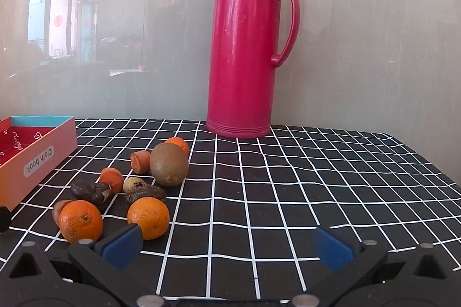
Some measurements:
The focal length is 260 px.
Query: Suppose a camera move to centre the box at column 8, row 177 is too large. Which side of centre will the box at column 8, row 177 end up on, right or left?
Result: right
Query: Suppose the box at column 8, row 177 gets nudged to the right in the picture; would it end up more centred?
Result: yes
